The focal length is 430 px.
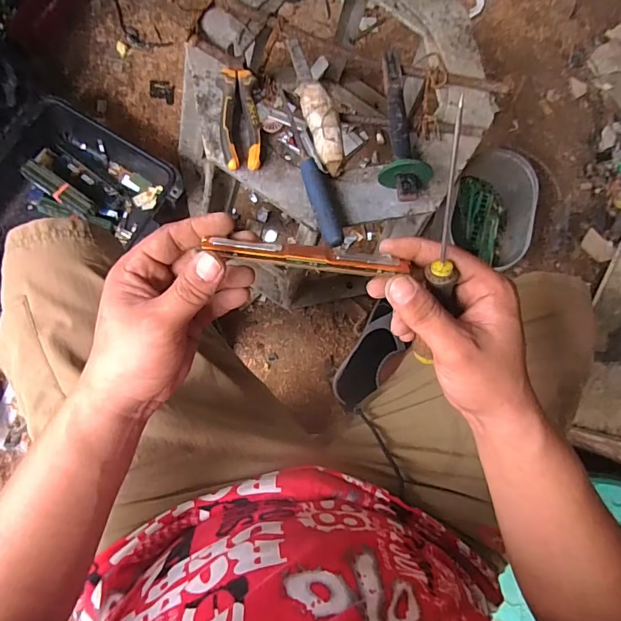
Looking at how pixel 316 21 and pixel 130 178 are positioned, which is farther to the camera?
pixel 316 21

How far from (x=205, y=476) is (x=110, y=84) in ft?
2.783

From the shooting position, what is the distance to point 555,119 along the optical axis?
39.93 inches

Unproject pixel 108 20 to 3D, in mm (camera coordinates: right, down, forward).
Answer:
(-422, -605, 902)

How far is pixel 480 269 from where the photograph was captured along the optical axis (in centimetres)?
26.5

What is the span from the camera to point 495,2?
105.1cm

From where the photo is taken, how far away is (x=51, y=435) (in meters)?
0.257

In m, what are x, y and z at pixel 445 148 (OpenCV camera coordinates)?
(0.180, -0.216, 0.578)

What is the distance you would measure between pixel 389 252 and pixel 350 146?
750 millimetres

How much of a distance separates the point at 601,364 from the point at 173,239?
33.86 inches

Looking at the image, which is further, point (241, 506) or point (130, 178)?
point (130, 178)

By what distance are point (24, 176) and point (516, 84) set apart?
1064 mm

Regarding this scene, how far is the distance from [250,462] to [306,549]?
117mm

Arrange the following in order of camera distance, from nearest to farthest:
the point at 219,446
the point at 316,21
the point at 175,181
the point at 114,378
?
the point at 114,378 < the point at 219,446 < the point at 175,181 < the point at 316,21

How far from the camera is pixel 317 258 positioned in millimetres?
262

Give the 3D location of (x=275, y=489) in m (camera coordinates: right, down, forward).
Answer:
(-0.028, 0.146, 0.352)

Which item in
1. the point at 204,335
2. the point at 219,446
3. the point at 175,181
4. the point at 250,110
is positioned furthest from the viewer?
the point at 175,181

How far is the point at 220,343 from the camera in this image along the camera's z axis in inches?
18.75

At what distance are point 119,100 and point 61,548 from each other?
875mm

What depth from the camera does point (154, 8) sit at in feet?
3.017

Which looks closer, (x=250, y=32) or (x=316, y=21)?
(x=250, y=32)

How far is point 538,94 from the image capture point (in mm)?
1023

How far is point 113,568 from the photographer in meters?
0.354
